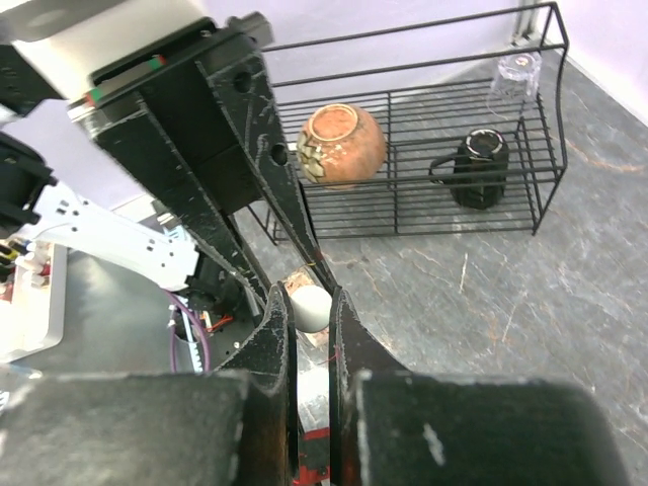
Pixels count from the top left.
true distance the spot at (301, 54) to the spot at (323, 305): 68.6 centimetres
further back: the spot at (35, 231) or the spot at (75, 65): The spot at (35, 231)
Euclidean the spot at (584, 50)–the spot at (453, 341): 61.3 centimetres
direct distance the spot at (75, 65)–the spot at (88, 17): 1.8 centimetres
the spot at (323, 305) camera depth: 13.4 centimetres
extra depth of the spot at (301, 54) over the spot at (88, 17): 59.1 centimetres
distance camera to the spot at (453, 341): 56.7 centimetres
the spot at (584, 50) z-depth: 73.6 centimetres
